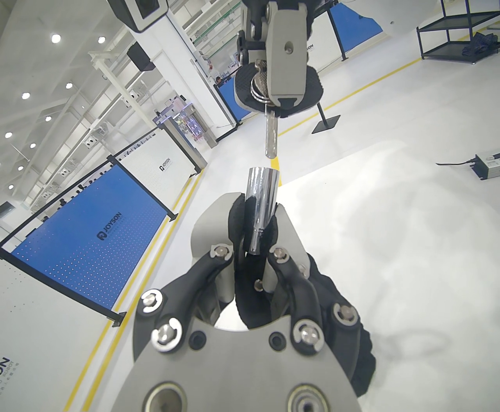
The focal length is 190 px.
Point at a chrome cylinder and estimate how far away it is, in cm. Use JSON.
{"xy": [263, 179], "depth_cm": 10.5}
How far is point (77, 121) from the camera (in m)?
5.148
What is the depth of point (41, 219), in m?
1.604
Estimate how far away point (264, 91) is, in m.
0.114
